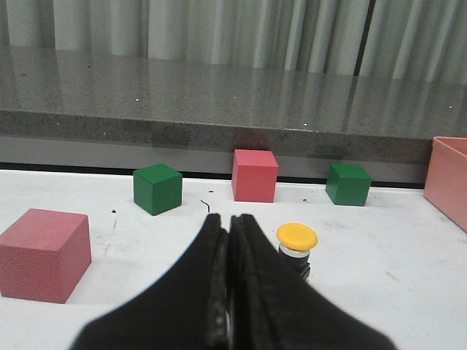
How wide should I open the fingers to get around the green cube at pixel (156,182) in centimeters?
about 6.4 centimeters
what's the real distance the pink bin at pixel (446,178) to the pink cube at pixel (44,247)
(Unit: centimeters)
about 53.4 centimeters
